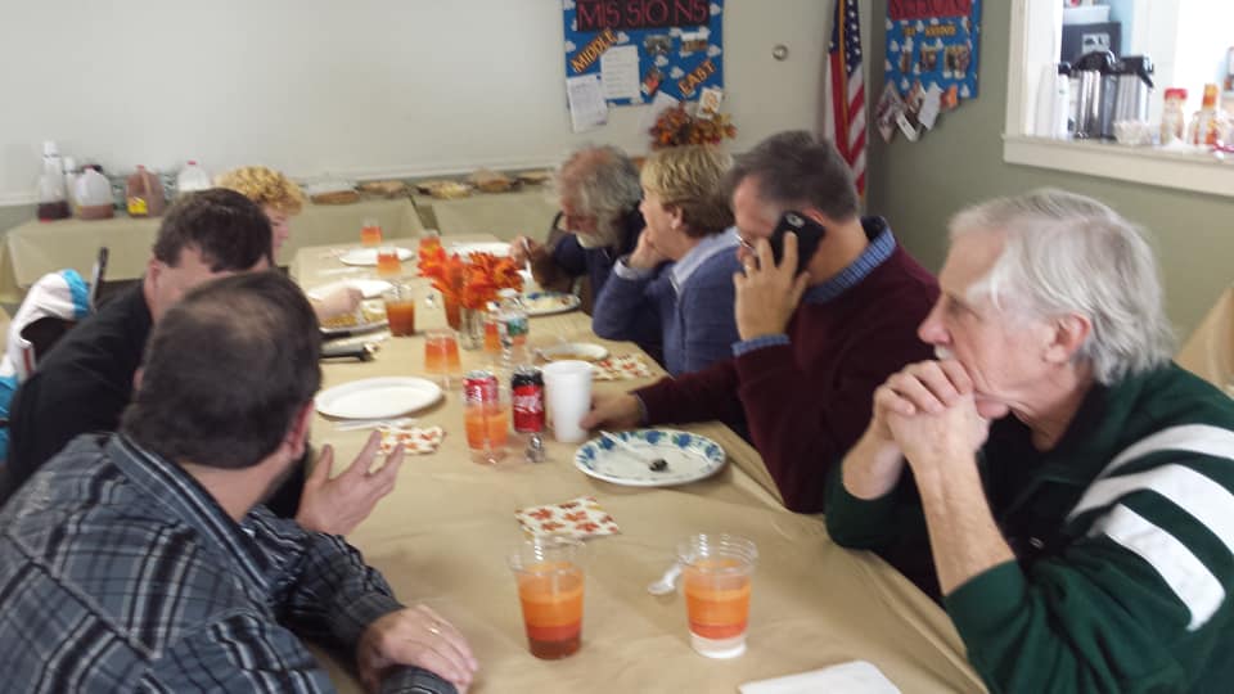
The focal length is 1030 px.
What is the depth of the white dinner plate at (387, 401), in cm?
225.6
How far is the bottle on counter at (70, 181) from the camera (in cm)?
497.3
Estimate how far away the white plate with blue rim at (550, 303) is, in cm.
316.2
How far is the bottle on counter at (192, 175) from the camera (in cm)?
495.7
